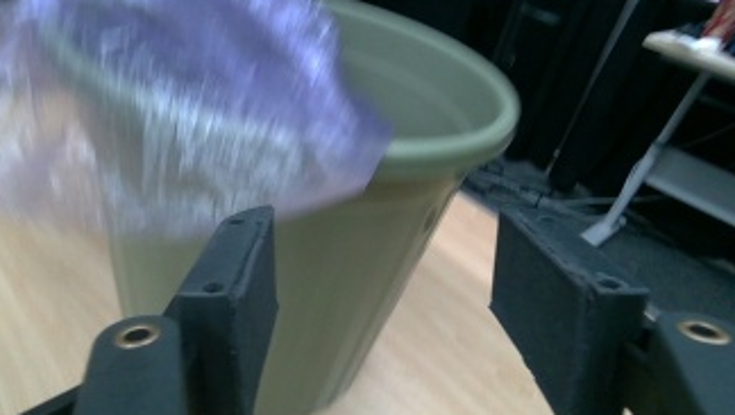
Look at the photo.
From where the picture was taken, the point at [690, 291] is about 171.0 cm away.
Relative to the camera, the bin wall seen at [339, 270] sits at a depth of 21.4 cm.
In camera coordinates, the point at [218, 139] has a depth of 16.1 cm.
